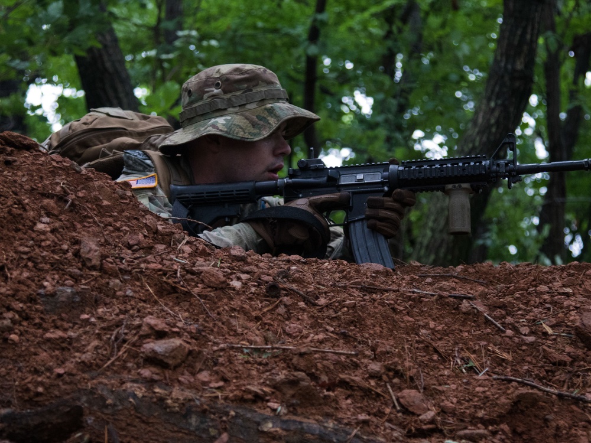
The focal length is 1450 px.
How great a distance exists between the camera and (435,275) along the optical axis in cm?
749

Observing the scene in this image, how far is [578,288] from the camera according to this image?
680 cm

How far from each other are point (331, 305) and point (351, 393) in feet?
3.47

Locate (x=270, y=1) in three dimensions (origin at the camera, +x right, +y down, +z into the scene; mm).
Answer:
(-322, -2888, 19078)

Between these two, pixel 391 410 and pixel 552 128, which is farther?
pixel 552 128

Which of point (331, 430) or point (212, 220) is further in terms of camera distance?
point (212, 220)

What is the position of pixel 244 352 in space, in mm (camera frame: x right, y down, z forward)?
(-174, 450, 5000)

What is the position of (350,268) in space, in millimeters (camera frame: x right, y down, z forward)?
(264, 225, 6957)

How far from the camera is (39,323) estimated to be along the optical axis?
4.90 meters

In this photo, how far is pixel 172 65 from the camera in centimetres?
1752

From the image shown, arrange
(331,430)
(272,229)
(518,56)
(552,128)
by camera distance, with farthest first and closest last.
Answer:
(552,128)
(518,56)
(272,229)
(331,430)

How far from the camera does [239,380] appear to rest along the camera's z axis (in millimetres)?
4680

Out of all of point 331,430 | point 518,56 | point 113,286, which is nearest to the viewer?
point 331,430

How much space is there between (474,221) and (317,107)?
28.3ft

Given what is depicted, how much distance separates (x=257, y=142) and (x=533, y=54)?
4318 millimetres

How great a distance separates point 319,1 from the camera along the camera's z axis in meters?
16.5

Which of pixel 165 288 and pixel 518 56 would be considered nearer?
pixel 165 288

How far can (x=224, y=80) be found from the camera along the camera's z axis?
984 centimetres

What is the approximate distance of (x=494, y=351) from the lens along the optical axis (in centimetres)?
561

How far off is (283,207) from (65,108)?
1068cm

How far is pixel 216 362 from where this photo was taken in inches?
189

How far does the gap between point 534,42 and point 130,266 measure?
8.09 meters

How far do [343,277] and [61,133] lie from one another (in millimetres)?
4040
